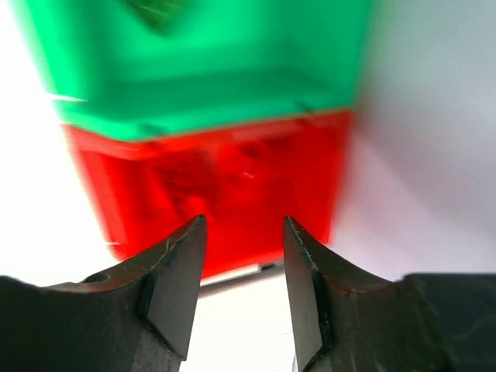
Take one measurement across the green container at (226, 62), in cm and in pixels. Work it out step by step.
Real size: about 17.8 cm
Edges: (40, 70), (359, 70)
Apparent size = 359 - 40 = 319 px
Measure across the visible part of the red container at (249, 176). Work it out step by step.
Real size: about 17.3 cm
Edges: (95, 203), (335, 190)
Apparent size = sqrt((335 - 95)^2 + (203 - 190)^2) = 240 px
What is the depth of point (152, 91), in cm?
19.6
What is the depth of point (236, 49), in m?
0.22
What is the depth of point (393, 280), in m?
0.21
